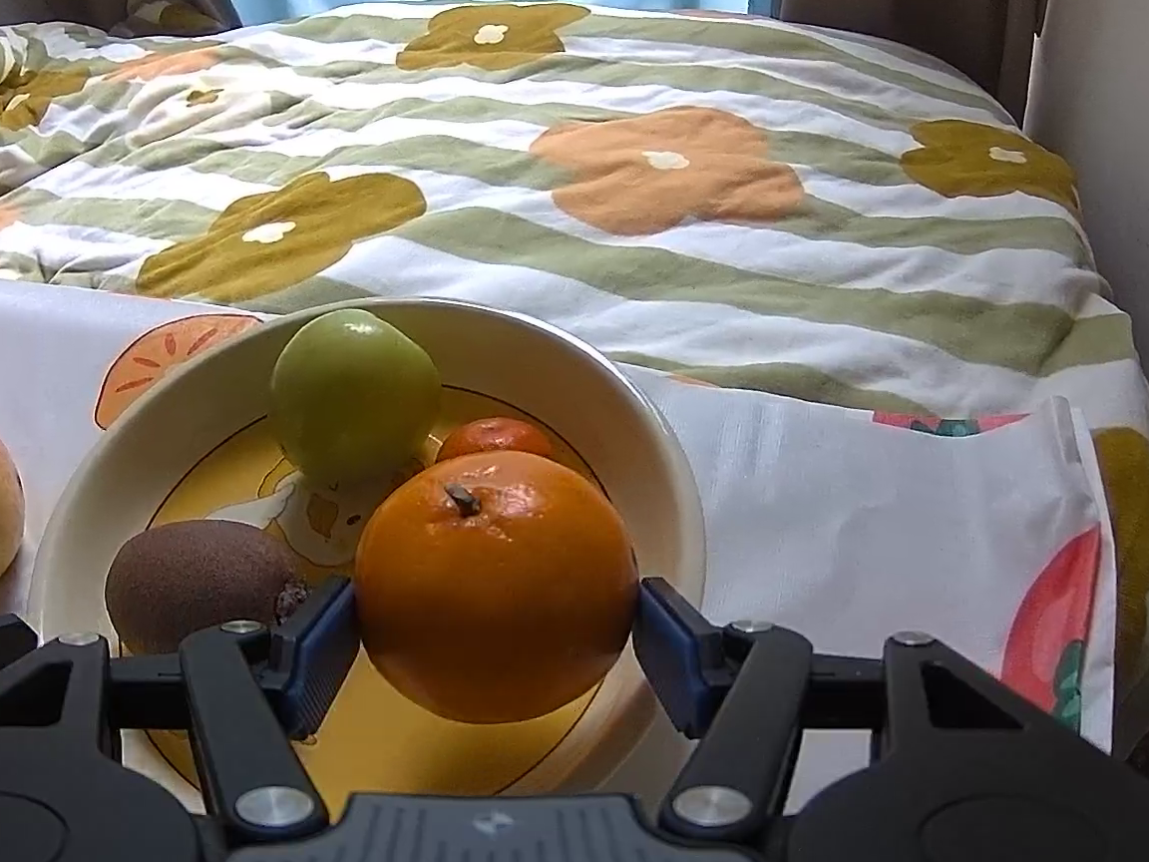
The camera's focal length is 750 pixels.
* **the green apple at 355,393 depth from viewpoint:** 9 inches
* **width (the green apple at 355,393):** 2 inches
